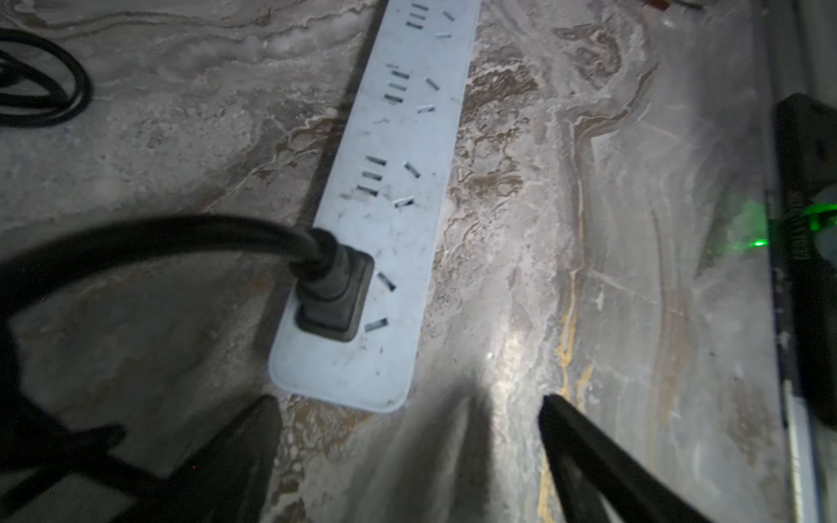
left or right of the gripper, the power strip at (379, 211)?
Left, as far as I can tell.
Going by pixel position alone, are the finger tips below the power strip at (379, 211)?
Yes.
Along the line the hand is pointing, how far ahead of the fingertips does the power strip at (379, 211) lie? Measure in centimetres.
4.1 cm ahead.
